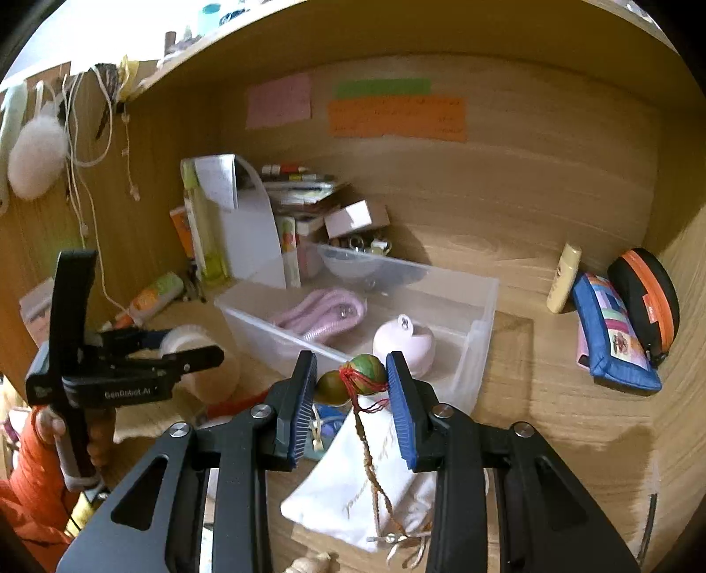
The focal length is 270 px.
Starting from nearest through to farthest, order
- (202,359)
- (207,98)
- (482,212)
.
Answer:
(202,359), (482,212), (207,98)

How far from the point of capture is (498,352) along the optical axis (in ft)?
0.904

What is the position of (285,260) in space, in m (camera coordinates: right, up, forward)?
(-0.083, 0.042, 0.348)

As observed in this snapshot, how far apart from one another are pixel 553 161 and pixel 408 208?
23.5 cm

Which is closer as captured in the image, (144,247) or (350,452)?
(350,452)

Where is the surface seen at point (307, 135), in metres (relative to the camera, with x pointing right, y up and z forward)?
(-0.069, 0.262, 0.397)

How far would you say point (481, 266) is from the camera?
1.269 feet

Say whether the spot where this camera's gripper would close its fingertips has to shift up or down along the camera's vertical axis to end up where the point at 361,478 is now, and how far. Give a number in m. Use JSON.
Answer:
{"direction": "down", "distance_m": 0.084}

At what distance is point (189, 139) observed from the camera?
0.398 m

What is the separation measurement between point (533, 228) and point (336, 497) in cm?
39.7

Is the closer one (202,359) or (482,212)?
(202,359)

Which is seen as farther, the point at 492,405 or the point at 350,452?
the point at 492,405

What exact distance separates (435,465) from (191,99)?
613mm

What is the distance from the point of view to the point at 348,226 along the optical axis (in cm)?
37.2

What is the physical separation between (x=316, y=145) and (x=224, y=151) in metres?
0.228

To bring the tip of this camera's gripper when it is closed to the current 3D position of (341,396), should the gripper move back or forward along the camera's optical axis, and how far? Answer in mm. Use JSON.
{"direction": "back", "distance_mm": 20}

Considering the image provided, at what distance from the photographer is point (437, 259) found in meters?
0.415

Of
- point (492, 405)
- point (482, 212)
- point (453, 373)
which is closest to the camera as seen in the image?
point (492, 405)

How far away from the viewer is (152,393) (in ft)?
0.436

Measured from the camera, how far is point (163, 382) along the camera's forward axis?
0.139 meters

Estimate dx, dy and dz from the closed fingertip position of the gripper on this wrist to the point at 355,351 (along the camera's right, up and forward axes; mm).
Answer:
(6, -28, 165)

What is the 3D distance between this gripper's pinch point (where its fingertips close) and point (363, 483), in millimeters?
86

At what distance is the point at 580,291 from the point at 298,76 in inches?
20.99

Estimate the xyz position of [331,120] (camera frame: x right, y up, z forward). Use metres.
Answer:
(-0.027, 0.271, 0.368)

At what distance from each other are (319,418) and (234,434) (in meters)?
0.167

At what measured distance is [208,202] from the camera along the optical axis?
0.384 metres

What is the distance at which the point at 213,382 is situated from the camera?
20.9 cm
